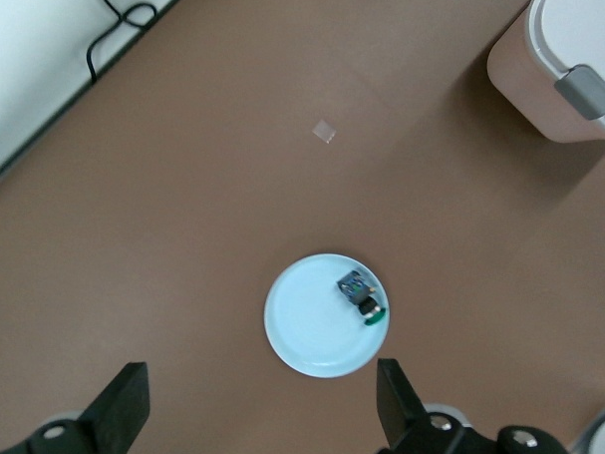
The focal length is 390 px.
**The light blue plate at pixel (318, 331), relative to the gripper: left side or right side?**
right

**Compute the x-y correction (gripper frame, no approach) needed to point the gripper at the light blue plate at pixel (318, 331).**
5.4 centimeters right, 14.1 centimeters down

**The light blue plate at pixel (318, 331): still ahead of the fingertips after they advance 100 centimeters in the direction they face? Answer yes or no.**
no

